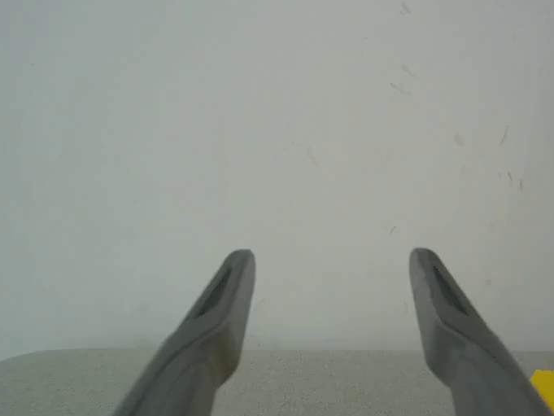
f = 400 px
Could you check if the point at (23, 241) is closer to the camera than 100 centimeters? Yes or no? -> Yes
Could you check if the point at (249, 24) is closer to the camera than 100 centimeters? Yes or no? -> Yes
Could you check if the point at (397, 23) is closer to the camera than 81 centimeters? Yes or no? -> Yes
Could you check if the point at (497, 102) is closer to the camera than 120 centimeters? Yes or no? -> Yes
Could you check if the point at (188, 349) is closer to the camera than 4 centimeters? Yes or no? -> No
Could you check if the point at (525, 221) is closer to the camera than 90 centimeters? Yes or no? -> Yes
